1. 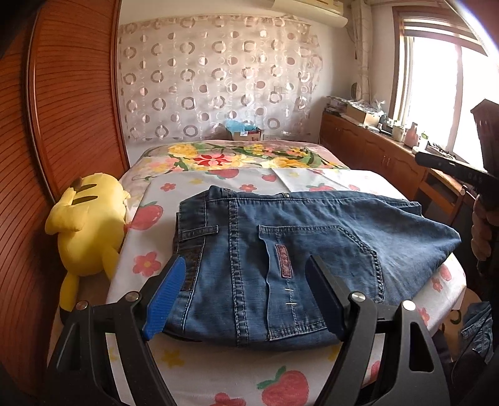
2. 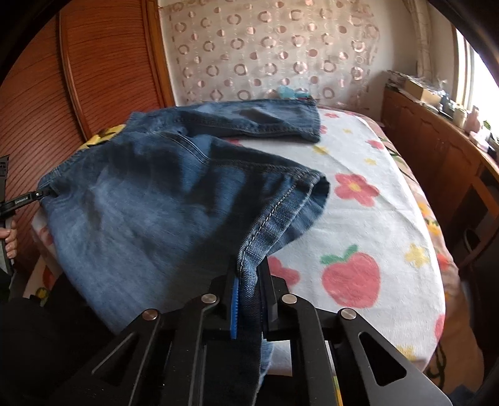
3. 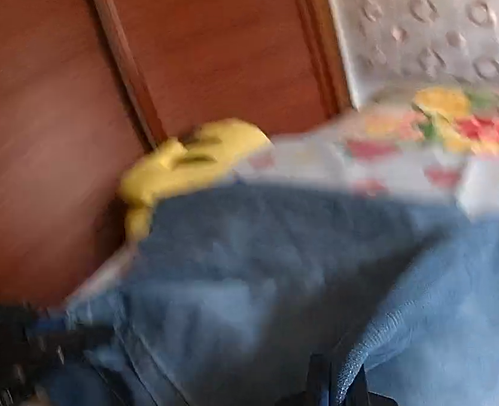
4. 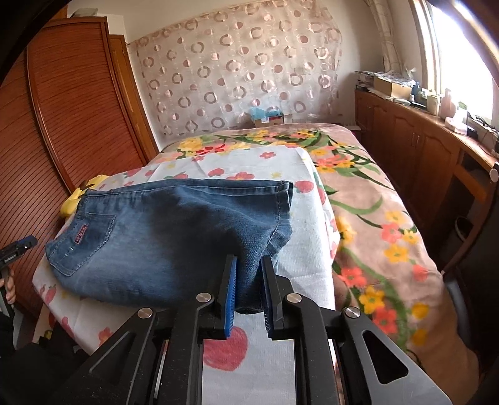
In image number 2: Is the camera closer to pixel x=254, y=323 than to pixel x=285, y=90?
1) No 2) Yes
2
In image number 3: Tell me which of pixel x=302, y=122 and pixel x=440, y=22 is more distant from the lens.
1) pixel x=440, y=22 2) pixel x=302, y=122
1
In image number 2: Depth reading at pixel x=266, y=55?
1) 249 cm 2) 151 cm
2
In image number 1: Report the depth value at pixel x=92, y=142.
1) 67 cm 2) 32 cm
1
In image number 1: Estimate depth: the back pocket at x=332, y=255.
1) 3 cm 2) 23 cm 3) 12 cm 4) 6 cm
2
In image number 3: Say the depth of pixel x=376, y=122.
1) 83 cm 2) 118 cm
2
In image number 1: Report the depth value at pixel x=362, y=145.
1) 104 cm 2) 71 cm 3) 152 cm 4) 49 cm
3
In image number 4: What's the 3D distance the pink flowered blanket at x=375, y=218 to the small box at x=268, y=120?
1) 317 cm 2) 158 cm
2
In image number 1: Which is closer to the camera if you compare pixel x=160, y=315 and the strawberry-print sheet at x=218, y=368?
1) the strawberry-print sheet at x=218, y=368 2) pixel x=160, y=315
2
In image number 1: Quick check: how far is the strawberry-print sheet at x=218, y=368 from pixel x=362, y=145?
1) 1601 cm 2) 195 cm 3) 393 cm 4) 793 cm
2
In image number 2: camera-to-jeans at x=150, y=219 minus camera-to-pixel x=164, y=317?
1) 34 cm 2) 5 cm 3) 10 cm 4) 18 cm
3
